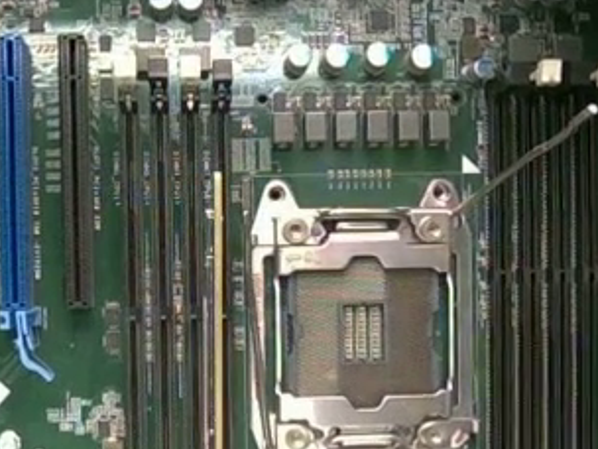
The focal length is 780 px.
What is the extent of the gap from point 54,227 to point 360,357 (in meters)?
0.113

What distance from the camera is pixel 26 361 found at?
0.234 meters

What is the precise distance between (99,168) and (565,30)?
0.167 metres

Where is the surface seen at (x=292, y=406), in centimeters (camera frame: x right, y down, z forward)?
(-0.3, 6.1, 25.9)

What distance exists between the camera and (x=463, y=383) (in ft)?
0.893

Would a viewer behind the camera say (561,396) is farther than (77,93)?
Yes

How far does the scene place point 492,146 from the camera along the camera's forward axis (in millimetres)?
276

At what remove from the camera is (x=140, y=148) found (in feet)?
0.847

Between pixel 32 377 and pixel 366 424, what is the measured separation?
0.114 meters

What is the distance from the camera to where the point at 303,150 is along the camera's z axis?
269mm

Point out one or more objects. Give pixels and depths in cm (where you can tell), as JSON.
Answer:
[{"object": "ram", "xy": [219, 290]}, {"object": "empty CPU socket", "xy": [360, 320], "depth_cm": 26.7}]

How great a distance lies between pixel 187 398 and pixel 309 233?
6.9cm

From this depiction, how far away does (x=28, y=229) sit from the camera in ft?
0.819

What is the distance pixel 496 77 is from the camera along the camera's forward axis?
0.274 metres

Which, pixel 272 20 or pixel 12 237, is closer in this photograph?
pixel 12 237

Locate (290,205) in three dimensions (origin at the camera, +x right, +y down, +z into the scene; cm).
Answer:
(-0.4, -0.6, 26.6)

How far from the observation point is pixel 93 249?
255 millimetres
